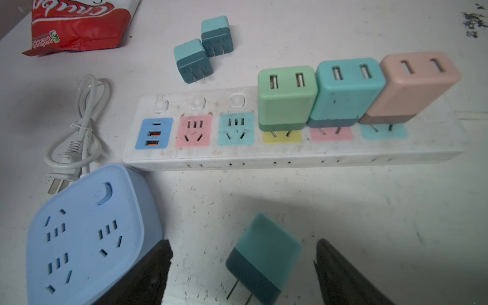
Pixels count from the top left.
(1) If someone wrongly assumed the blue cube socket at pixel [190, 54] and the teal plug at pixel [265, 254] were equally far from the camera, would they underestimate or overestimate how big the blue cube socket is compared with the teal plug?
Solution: underestimate
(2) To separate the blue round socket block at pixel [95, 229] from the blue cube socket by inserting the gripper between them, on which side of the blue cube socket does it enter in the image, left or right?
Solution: left
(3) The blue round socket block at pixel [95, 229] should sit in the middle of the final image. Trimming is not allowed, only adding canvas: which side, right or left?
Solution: left
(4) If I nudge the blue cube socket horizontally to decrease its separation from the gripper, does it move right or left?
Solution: right
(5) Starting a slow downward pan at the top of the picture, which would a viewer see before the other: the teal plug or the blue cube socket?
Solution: the blue cube socket
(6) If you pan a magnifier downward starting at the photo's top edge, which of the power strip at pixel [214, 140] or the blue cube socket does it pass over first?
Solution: the blue cube socket
